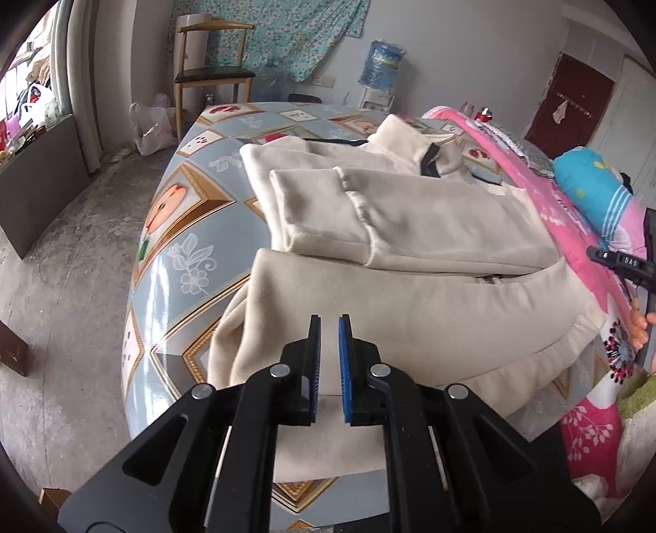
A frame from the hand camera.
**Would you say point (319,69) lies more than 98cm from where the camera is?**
yes

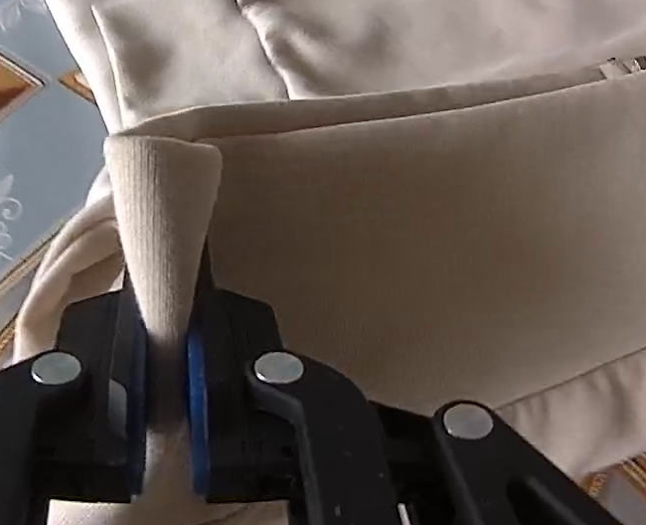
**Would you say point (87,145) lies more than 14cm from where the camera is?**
yes

